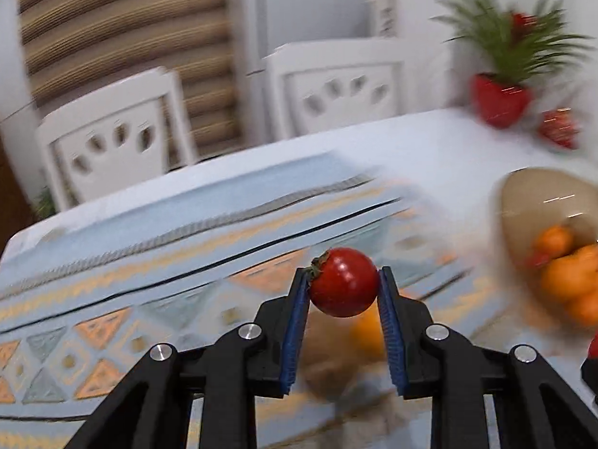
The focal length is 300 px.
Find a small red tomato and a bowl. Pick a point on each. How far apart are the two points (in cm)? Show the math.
Small red tomato: pixel (342, 278), depth ≈ 10.7 cm
Bowl: pixel (537, 198), depth ≈ 34.4 cm
Gap in the image plane ≈ 27.1 cm
Depth gap = 34.4 - 10.7 = 23.7 cm
Distance = √(gap in the image plane² + depth gap²) = √(27.1² + 23.7²) = 36.0 cm
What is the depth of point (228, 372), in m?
0.062
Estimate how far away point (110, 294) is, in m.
0.242
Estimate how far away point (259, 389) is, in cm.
6.5
